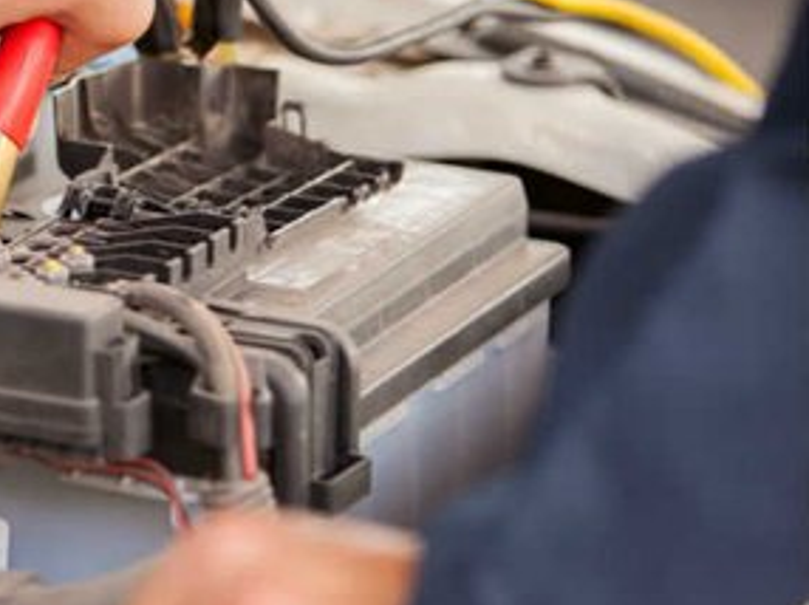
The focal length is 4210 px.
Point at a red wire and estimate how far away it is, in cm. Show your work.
Location: (131, 473)
Edge pixels: (24, 450), (182, 496)
Apparent span = sqrt((182 - 24)^2 + (496 - 450)^2) = 165 px
Actual span ≈ 4.8 cm
Distance = focal length * actual span / apparent span = 4210 * 4.8 / 165 = 122.5 cm
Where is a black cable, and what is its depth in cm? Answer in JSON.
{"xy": [354, 49], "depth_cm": 162.3}
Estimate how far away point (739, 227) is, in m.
0.988
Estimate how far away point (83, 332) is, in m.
1.189
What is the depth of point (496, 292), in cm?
139.9
